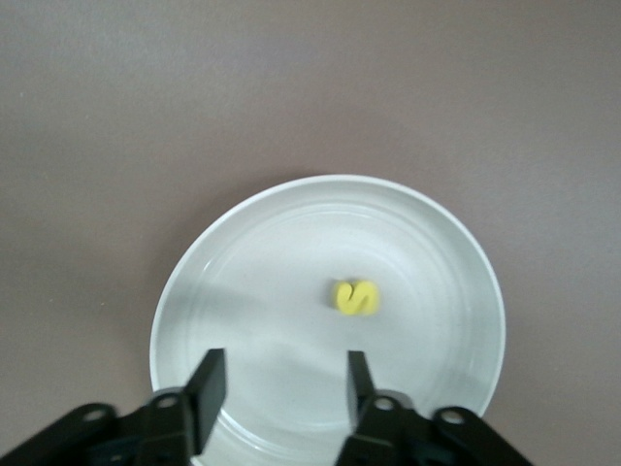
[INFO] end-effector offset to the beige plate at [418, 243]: Right by 7.2 cm / up by 4.8 cm / forward by 5.8 cm
